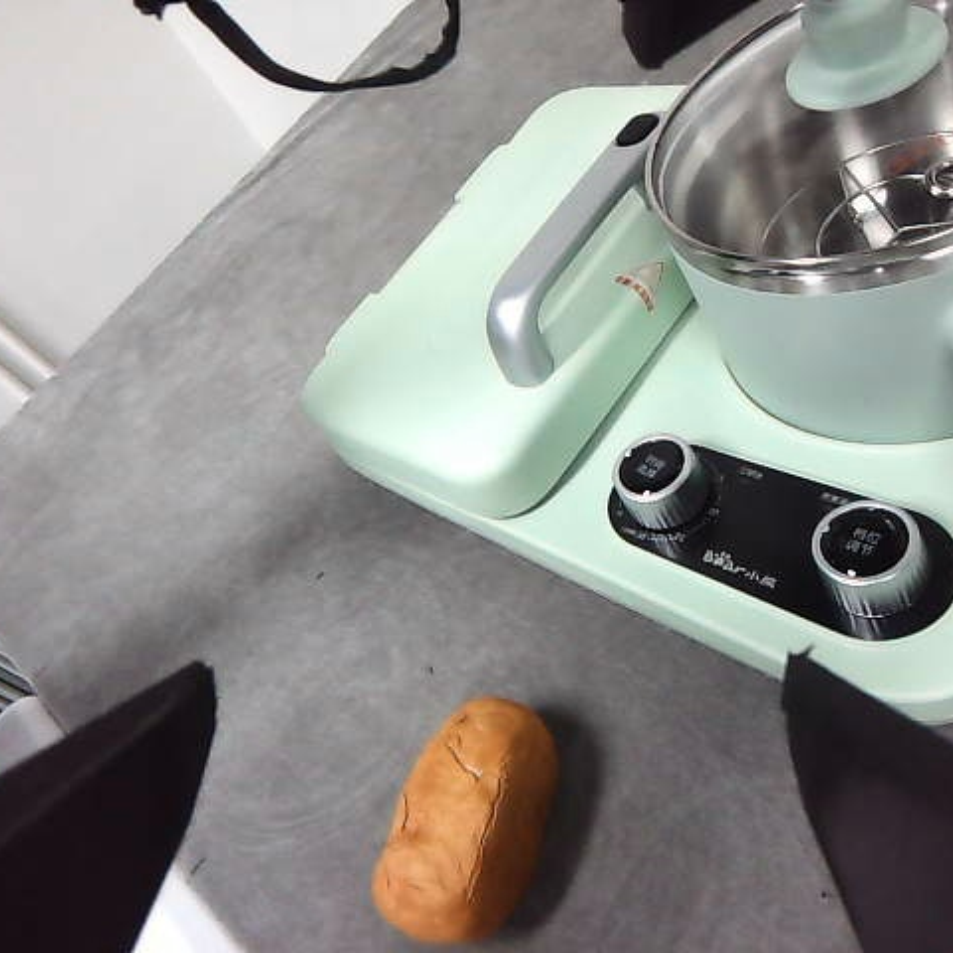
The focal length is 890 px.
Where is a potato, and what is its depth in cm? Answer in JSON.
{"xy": [453, 872], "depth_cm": 31.6}
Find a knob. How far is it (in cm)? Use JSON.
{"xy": [868, 544], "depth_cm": 28.6}
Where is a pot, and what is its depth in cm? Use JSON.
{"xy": [948, 124], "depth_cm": 30.2}
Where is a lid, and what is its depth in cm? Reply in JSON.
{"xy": [785, 197], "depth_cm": 33.6}
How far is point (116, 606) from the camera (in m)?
0.578
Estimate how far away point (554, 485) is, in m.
0.386
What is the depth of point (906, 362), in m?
0.286
